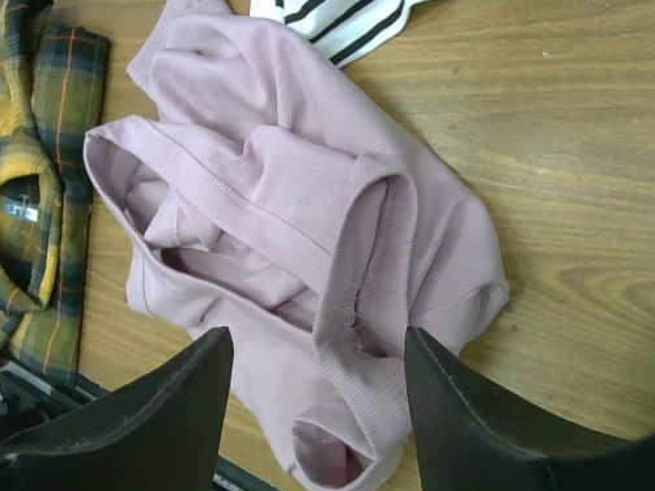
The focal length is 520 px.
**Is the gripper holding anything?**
No, its jaws look open and empty.

**Report the depth value at point [173, 477].**
About 0.095 metres

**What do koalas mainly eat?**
Koalas mainly eat eucalyptus leaves.

**Is point [43, 64] in excess of 0.8 metres from the lens?**
No

**For this image, determine the depth of point [335, 26].**
About 0.305 metres

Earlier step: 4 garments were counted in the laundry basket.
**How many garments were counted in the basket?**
4 garments

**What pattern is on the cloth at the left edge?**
It has a plaid pattern with crossing lines in dark green, yellow and orange.

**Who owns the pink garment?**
I can't tell from the photo.

**closer one? point [437, 0] / the tabletop near [595, 124]**
The tabletop near [595, 124]

